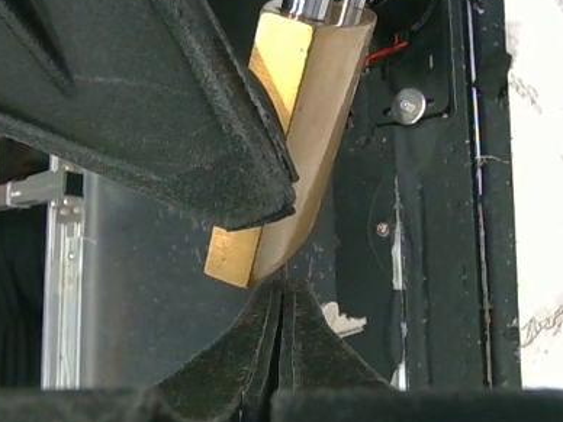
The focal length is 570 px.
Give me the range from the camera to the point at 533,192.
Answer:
0.390 m
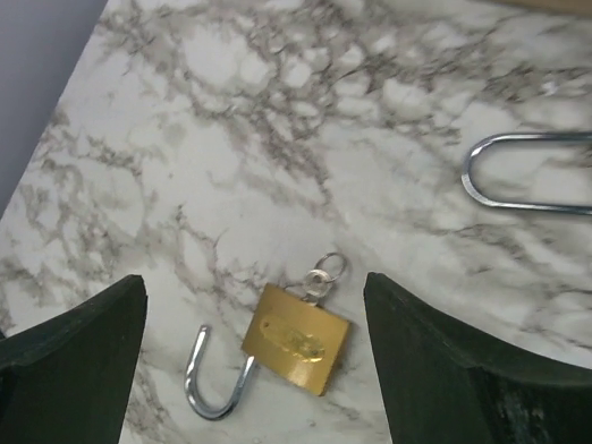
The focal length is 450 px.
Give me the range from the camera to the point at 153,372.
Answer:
0.353 m
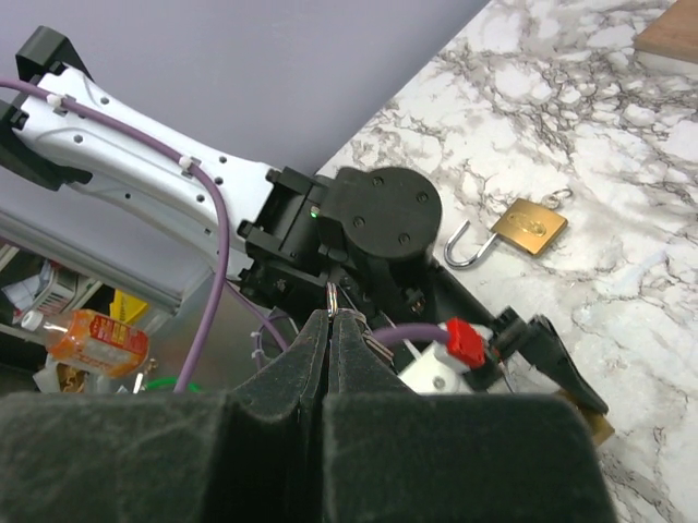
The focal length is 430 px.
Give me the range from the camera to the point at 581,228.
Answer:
0.447 m
